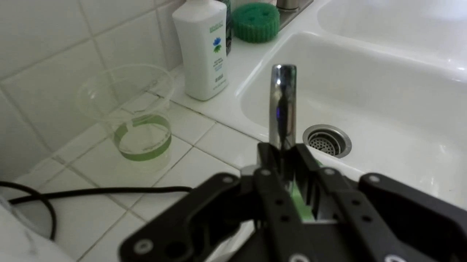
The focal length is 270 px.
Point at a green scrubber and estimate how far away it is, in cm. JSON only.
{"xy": [256, 22], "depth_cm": 54.1}
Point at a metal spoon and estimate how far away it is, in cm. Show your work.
Position in the image: (283, 105)
Edges: (269, 127), (295, 127)
Apparent size = 295 - 269 = 26 px
Real size ~ 1.6 cm
Distance = focal length * real size / apparent size = 270 * 1.6 / 26 = 16.6 cm
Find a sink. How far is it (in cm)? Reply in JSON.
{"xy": [386, 94], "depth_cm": 63.7}
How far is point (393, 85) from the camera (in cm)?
61.8
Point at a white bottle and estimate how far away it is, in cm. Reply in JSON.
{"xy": [204, 50], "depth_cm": 36.7}
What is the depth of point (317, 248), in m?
0.083
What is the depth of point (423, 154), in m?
0.599
